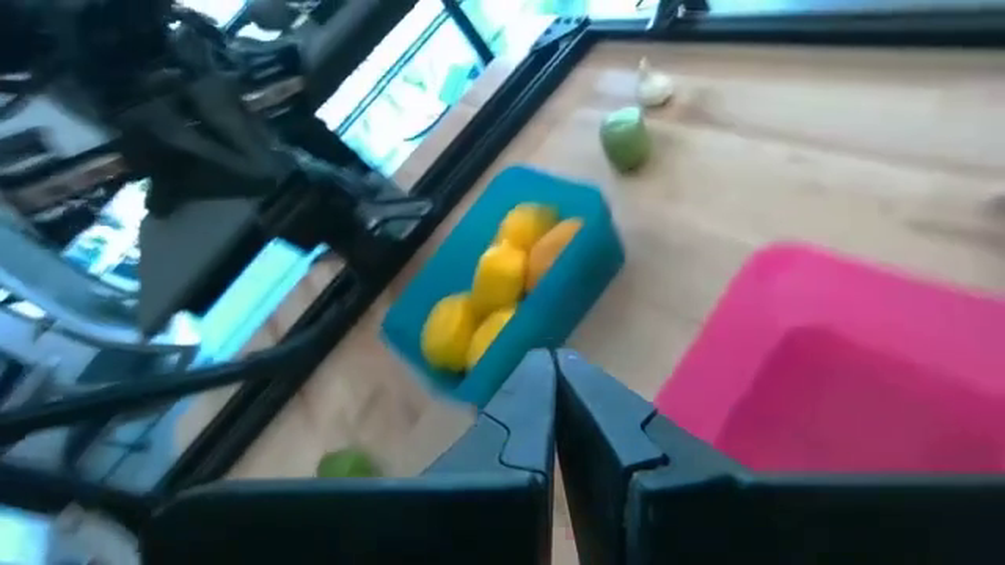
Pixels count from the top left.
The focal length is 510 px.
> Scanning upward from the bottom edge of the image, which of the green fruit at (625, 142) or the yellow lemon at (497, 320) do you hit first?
The yellow lemon.
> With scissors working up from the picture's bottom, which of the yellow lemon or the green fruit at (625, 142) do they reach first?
The yellow lemon.
